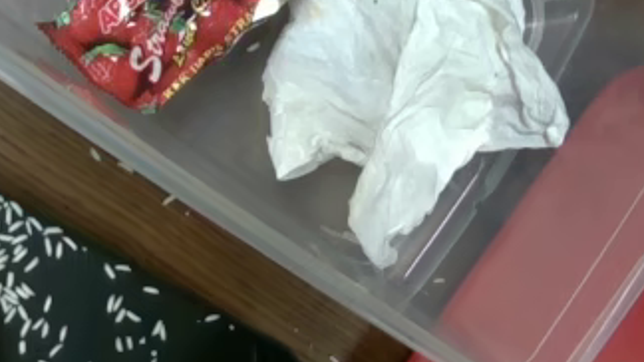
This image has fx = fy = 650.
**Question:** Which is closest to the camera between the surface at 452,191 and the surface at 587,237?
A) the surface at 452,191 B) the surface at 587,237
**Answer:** B

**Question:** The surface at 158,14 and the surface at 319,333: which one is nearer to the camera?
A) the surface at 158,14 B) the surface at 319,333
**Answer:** A

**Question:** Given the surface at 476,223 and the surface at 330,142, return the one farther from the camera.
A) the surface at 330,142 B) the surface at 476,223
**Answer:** B

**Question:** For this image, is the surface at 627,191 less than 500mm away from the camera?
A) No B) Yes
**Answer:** B

